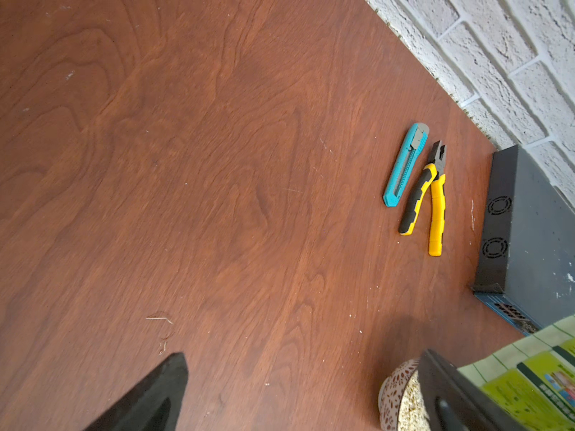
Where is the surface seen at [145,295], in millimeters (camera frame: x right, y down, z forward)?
(-113, 60, 202)

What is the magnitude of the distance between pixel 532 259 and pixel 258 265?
1.533 ft

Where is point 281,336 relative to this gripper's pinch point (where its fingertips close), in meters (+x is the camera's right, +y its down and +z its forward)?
(-0.012, 0.059, 0.144)

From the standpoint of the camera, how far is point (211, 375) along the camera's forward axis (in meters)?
0.209

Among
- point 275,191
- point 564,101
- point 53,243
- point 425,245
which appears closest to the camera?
point 53,243

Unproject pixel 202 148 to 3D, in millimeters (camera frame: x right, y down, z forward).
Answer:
(-81, -60, 242)

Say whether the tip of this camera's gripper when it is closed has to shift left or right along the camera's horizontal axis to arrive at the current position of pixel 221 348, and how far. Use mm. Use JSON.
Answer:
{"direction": "left", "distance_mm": 65}

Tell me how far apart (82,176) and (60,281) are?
0.075 metres

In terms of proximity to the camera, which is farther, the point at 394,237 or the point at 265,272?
the point at 394,237

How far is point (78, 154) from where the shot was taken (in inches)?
8.00

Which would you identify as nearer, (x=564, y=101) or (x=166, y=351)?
(x=166, y=351)

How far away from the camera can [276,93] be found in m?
0.287

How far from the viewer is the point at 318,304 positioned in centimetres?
25.9

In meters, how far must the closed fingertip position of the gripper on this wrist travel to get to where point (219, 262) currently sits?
0.152

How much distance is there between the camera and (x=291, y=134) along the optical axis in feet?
0.935

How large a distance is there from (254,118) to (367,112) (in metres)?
0.172

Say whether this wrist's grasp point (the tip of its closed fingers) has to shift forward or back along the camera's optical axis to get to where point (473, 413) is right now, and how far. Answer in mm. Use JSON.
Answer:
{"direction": "back", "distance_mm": 34}

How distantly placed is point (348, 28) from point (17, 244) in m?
0.430

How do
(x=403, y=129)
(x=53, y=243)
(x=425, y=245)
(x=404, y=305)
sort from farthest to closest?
(x=403, y=129) > (x=425, y=245) > (x=404, y=305) > (x=53, y=243)

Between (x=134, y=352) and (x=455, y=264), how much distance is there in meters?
0.422

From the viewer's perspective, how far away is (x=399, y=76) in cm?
38.8

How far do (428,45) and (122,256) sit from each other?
546 mm

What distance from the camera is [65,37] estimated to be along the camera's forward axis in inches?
8.49

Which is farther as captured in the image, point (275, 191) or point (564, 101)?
point (564, 101)

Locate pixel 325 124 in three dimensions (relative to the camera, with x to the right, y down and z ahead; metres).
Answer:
(0.049, -0.108, 0.308)

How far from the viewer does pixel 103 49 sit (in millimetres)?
225

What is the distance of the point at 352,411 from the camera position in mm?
252
